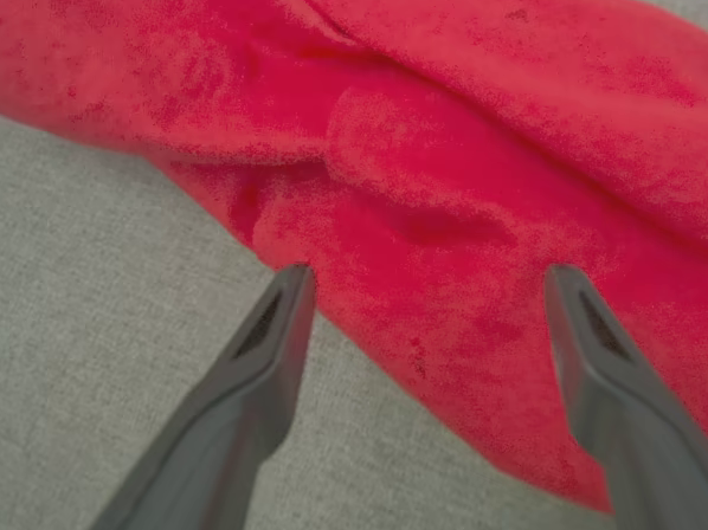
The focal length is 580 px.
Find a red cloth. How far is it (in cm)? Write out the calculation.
Position in the image: (497, 99)
Edge pixels: (464, 440), (667, 13)
Size in pixels = √((667 − 464)² + (440 − 13)²) = 473 px
Real size ≈ 11.0 cm
Distance from the camera = focal length × real size / size in pixels = 580 × 11.0 / 473 = 13.5 cm
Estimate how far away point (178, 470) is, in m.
0.067
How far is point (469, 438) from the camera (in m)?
0.135
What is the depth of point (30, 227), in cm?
19.1
